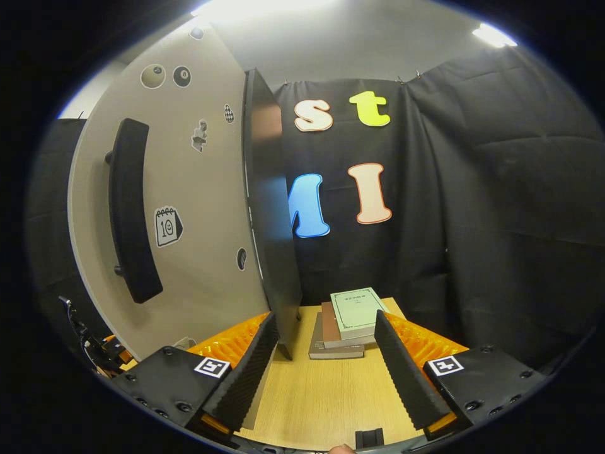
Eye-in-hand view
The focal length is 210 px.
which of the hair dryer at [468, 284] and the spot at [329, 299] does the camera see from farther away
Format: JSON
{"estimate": null}
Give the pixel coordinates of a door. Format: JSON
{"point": [172, 208]}
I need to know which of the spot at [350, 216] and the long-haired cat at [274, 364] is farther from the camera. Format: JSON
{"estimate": null}
